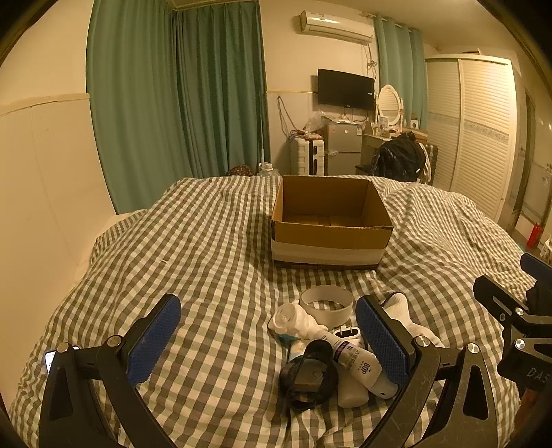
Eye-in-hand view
Prompt: How far is the checked bed at <214, 261> from where the picture was taken in inches? Return JSON.
Response: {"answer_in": 12.9}

Prompt: How far from the camera would you say point <416, 236> is in inches? Return JSON.
Response: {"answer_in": 13.8}

Prompt: Please report the distance between the lens and point <238, 263>. Use inches. Return JSON.
Response: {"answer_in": 13.8}

Prompt: What's the camera depth reading for point <160, 254> in inches? Return JSON.
Response: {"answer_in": 11.9}

Prompt: Quick one: depth of point <311, 407> in inches? Return JSON.
Response: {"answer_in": 6.2}

Prompt: Estimate the real-world distance between the checked bed at <214, 261> and point <366, 72>. Use inches. Return JSON.
Response: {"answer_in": 106.3}

Prompt: Compare the depth of point <216, 384> and point <190, 115>. Which is farther? Return JSON.
Response: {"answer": "point <190, 115>"}

